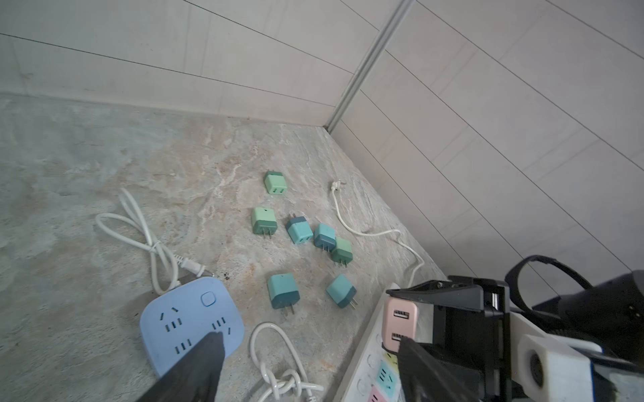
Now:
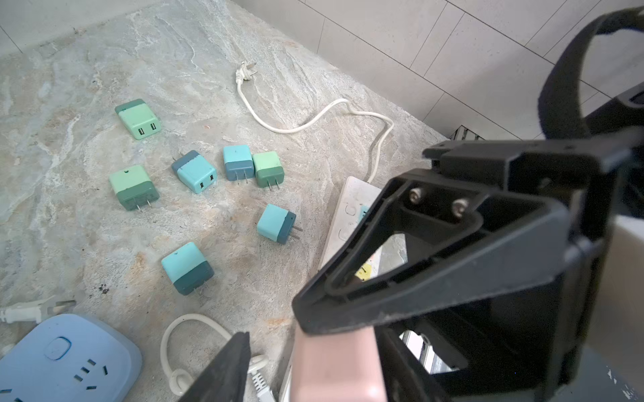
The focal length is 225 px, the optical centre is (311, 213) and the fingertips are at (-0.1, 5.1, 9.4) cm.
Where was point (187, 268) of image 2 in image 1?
[286, 289]
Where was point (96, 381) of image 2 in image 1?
[223, 335]
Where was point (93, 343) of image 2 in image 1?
[227, 308]
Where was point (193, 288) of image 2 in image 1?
[283, 306]
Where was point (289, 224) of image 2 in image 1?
[352, 295]
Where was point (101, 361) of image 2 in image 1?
[228, 324]
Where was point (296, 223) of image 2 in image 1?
[354, 297]
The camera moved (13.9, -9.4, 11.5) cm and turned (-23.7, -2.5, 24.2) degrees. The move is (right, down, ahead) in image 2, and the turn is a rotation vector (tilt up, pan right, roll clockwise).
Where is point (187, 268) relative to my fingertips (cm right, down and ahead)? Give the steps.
Match in image 1: (286, 289)
Lens distortion: small
Without the rotation = (286, 289) rotated by (23.7, 2.5, -24.2) degrees = (309, 197)
Disparity in x = 309 - 187 = 122 px
Pixels from centre = 309 - 311 = -2 px
Depth = (focal length * move right - pixels from centre * move ahead) / disparity = (225 * 13.9 - (-2) * 11.5) / 122 = (3127.5 - (-23)) / 122 = 3150.5 / 122 = 25.8 cm
Right of the camera: about -14.1 cm
Down from the camera: about 5.8 cm
Offset = (right, down, depth) - fingertips = (-14.1, 5.8, 25.8) - (-0.1, 5.1, 9.4) = (-14.0, 0.7, 16.4) cm
Is that point where the fingertips would close? no
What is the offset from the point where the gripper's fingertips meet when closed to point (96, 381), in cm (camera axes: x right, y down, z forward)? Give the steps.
Match in image 1: (223, 335)
Lens distortion: small
Without the rotation = (223, 335) rotated by (23.7, 2.5, -24.2) degrees = (276, 252)
Disparity in x = 276 - 96 = 180 px
Pixels from centre = 276 - 311 = -35 px
Depth = (focal length * move right - pixels from centre * move ahead) / disparity = (225 * 13.9 - (-35) * 11.5) / 180 = (3127.5 - (-402.5)) / 180 = 3530 / 180 = 19.6 cm
Right of the camera: about -18.8 cm
Down from the camera: about 13.7 cm
Offset = (right, down, depth) - fingertips = (-18.8, 13.7, 19.6) - (-0.1, 5.1, 9.4) = (-18.7, 8.6, 10.2) cm
Is that point where the fingertips would close? no
